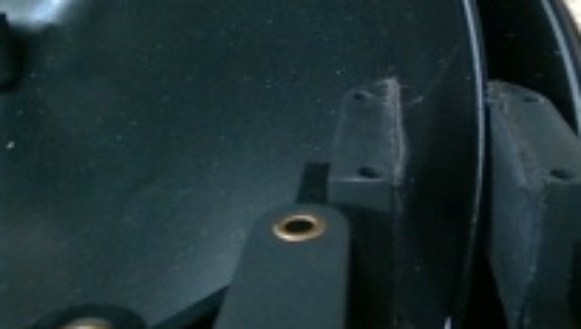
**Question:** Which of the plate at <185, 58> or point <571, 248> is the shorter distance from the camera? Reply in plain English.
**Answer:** Between point <571, 248> and the plate at <185, 58>, the nearer to the camera turns out to be point <571, 248>.

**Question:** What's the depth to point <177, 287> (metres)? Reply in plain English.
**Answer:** Point <177, 287> lies at roughly 0.184 m from the camera.

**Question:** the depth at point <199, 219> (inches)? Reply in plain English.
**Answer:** The depth of point <199, 219> is 7.3 in.

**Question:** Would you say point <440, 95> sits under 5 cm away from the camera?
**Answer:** no

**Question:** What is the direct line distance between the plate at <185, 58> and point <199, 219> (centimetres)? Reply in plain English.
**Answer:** Between the plate at <185, 58> and point <199, 219>, the distance is 5.6 cm.

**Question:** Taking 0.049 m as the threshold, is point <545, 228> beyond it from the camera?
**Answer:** yes

